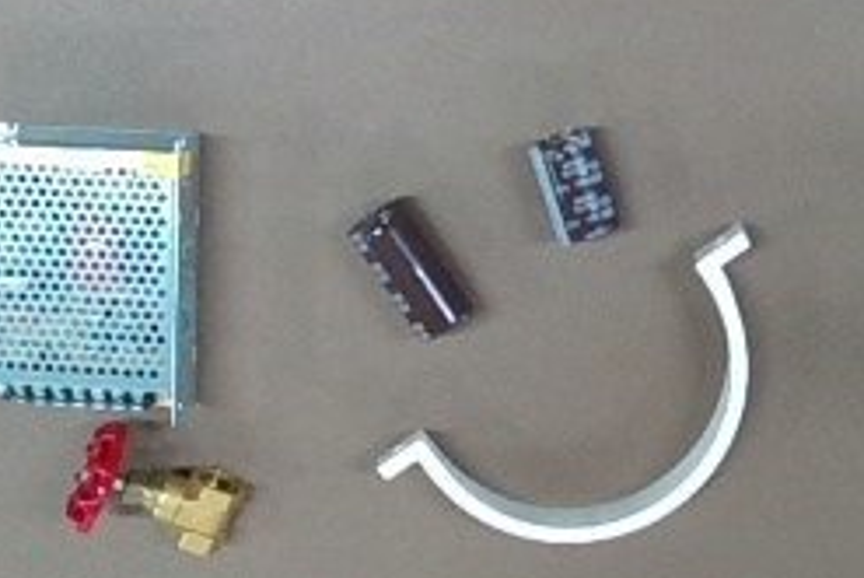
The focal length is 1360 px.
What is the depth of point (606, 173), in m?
0.621
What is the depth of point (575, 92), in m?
0.616
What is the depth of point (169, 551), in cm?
65.8
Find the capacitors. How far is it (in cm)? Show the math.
Pixel: (411, 271)
Endpoints: (374, 207), (453, 326)
Apparent size = sqrt((453 - 374)^2 + (326 - 207)^2) = 143 px
Physical size: about 6.5 cm
Distance = focal length * physical size / apparent size = 1360 * 6.5 / 143 = 61.8 cm
